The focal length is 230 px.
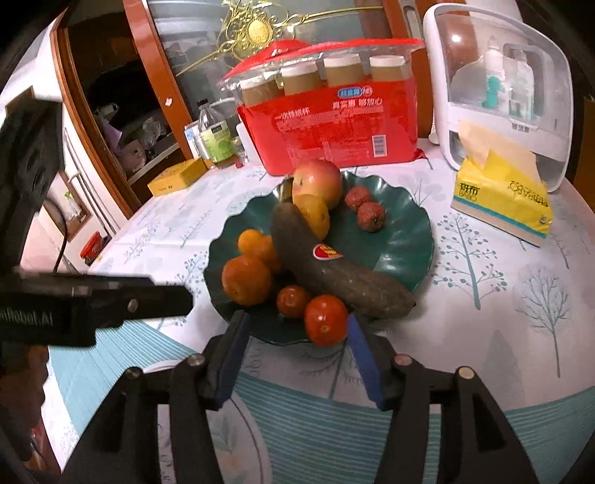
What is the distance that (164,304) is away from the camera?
101 mm

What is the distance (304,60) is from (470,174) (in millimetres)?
275

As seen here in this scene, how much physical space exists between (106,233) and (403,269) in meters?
1.694

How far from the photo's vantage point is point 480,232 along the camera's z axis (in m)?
0.197

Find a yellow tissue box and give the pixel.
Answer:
(501,194)

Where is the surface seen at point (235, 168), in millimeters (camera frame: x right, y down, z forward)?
(-153, -214, 513)

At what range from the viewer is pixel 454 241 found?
0.201 metres

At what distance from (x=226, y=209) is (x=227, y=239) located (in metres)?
0.126

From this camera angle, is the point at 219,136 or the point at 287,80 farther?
the point at 219,136

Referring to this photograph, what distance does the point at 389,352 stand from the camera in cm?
8.1

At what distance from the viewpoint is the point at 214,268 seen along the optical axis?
236 mm

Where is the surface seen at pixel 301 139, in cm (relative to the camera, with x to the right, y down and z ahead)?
(0.4, -18.6, 33.1)

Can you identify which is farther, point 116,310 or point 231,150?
point 231,150

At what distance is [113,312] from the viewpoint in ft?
0.237

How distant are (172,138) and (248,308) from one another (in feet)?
5.828

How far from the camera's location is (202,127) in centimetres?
47.4

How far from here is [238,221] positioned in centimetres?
29.2

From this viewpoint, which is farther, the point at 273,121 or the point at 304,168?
the point at 273,121
